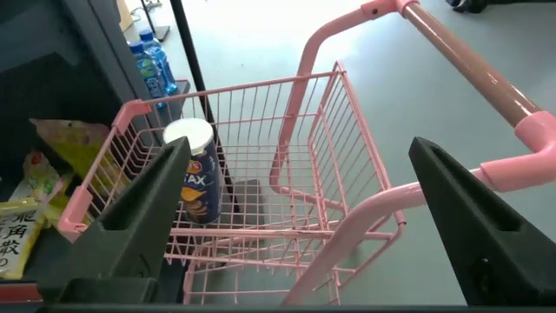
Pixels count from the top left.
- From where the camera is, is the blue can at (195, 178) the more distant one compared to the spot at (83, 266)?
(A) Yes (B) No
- A
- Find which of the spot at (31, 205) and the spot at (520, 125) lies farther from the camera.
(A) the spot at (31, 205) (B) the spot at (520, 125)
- A
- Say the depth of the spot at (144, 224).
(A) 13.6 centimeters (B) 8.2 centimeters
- B
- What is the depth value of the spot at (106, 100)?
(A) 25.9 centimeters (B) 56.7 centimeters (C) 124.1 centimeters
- B
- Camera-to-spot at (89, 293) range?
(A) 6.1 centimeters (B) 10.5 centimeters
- A
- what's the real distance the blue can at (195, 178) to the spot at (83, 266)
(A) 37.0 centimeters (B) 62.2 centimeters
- A
